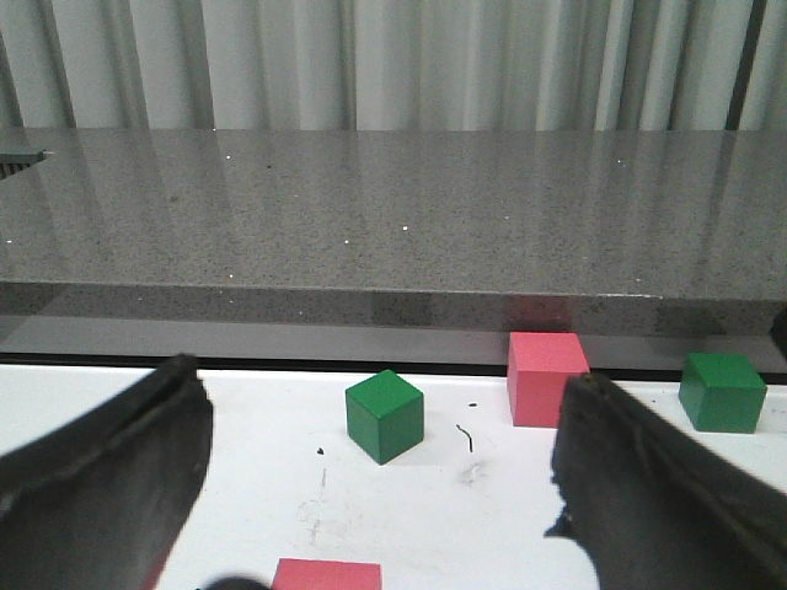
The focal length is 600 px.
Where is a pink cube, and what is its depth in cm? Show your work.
Pixel: (542, 357)
Edge pixels: (546, 425), (548, 333)
Size in the image = sqrt((548 - 546)^2 + (425 - 333)^2) = 92 px
Actual size ≈ 8.1 cm
Distance = focal length * actual size / size in the image = 600 * 8.1 / 92 = 52.8 cm
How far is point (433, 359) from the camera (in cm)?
59.7
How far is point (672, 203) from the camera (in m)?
0.757
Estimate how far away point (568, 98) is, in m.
1.122
